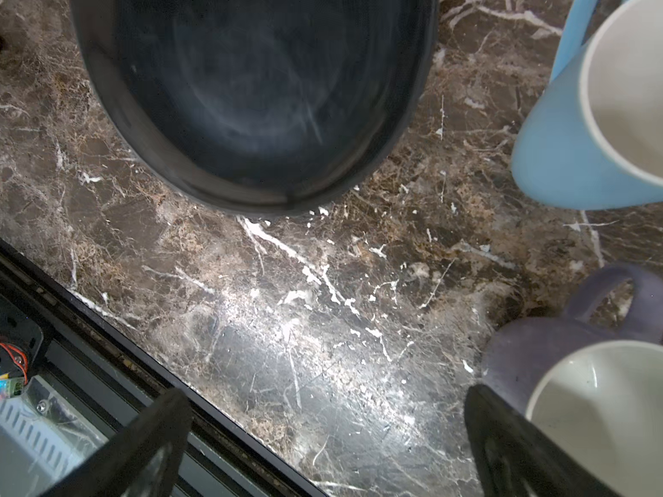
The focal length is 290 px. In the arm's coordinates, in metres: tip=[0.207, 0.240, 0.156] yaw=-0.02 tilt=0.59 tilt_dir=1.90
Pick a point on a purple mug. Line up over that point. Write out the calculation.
Purple mug: at (539, 353)
Going straight down, the gripper lands at: (365, 319)
Offset right in the image ≈ 0.097 m
Offset up in the image ≈ 0.000 m
Image right, in the arm's axes = (cos(yaw), sin(yaw)) = (cos(-0.02), sin(-0.02)) = (1.000, -0.020)
Image up, in the arm's axes = (-sin(yaw), cos(yaw)) = (0.020, 1.000)
Move = offset right × image right + offset up × image up = 0.097 × (1.000, -0.020) + 0.000 × (0.020, 1.000) = (0.097, -0.002) m
Goal = tip + move = (0.207, 0.240) + (0.097, -0.002) = (0.304, 0.238) m
Length of the move = √(0.097² + (-0.002)²) = 0.097 m
Lined up to begin with (within 0.02 m)? 0.097 ≥ 0.02, so no
